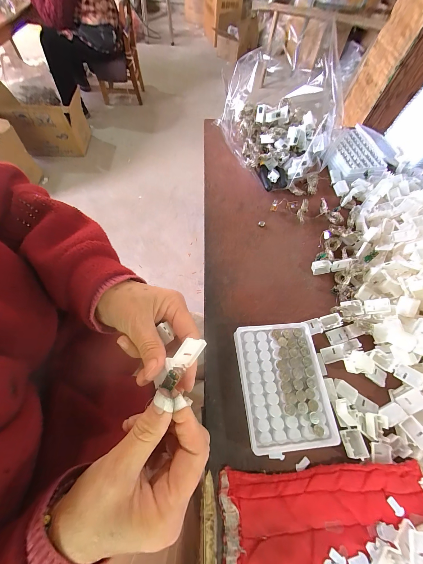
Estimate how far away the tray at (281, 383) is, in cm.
25.6
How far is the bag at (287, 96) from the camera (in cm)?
39.6
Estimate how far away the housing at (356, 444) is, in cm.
24.0
